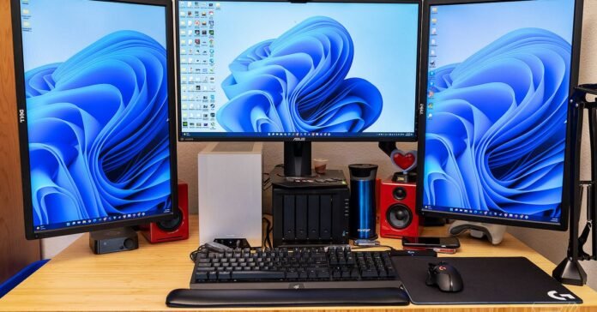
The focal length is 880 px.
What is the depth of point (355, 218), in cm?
215.1
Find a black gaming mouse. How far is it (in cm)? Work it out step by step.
Position in the image: (444, 277)
Edges: (429, 269), (463, 286)
Span in the image = √((463 - 429)² + (286 - 269)²) = 38 px
True span ≈ 7.9 cm
Depth = focal length · true span / span in the image = 880 · 7.9 / 38 = 182.9 cm
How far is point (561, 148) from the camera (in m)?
1.96
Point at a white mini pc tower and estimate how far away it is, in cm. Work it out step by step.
Position in the image: (231, 192)
Edges: (230, 237), (232, 142)
Span in the image = √((232 - 230)² + (237 - 142)²) = 95 px
True span ≈ 22.6 cm
Depth = focal length · true span / span in the image = 880 · 22.6 / 95 = 209.3 cm
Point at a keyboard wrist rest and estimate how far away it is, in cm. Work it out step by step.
Position in the image: (286, 298)
Edges: (165, 300), (406, 297)
Span in the image = √((406 - 165)² + (300 - 297)²) = 241 px
True span ≈ 48.1 cm
Depth = focal length · true span / span in the image = 880 · 48.1 / 241 = 175.6 cm
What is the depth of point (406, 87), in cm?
212.3
